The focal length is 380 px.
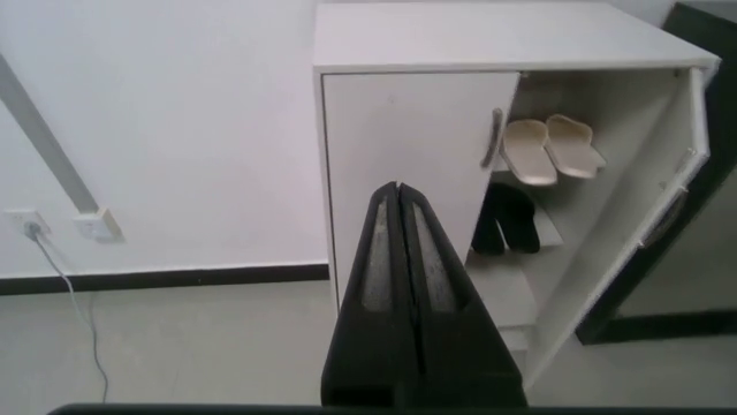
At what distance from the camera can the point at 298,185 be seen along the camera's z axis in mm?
1024

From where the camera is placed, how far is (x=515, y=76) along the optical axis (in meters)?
0.524

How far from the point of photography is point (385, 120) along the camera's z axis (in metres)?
0.549

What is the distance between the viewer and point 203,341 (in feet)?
3.737

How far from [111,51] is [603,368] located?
59.63 inches

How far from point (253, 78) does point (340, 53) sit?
37.9 cm

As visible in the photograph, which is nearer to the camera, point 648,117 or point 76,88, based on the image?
point 648,117

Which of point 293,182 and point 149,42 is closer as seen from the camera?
point 149,42

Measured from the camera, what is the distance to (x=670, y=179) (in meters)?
0.612

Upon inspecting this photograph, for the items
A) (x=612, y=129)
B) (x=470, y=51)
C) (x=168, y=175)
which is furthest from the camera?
(x=168, y=175)

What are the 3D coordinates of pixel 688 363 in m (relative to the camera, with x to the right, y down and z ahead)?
(0.984, 0.467, 1.131)

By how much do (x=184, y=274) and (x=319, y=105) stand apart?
959 millimetres

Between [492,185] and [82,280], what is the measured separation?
4.335 feet

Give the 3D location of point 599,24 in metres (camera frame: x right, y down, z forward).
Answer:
(0.404, -0.322, 0.643)

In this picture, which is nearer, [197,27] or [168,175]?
[197,27]

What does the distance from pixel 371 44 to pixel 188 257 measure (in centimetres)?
94.7

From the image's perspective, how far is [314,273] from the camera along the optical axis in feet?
4.191

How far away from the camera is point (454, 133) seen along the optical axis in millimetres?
579

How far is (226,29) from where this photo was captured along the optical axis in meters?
0.750

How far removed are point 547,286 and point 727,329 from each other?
733 mm

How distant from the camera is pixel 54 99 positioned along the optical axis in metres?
0.819

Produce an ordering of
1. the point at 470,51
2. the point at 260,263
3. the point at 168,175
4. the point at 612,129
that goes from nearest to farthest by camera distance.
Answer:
the point at 470,51, the point at 612,129, the point at 168,175, the point at 260,263

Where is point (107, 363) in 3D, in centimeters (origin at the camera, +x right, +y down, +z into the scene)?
(-75.9, 45.0, 109.4)
